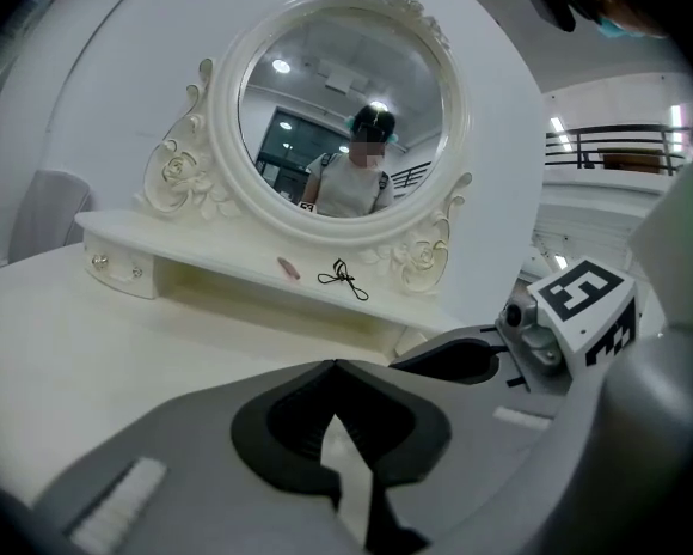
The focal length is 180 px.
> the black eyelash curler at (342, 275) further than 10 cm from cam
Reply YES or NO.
YES
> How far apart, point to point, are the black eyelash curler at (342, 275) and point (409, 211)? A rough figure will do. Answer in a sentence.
The straight-line distance between the black eyelash curler at (342, 275) and point (409, 211) is 18 cm.
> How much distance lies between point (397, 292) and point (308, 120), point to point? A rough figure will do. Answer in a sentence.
Between point (397, 292) and point (308, 120), the distance is 378 cm.
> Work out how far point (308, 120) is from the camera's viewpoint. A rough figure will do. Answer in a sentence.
From the lens, point (308, 120) is about 264 cm away.
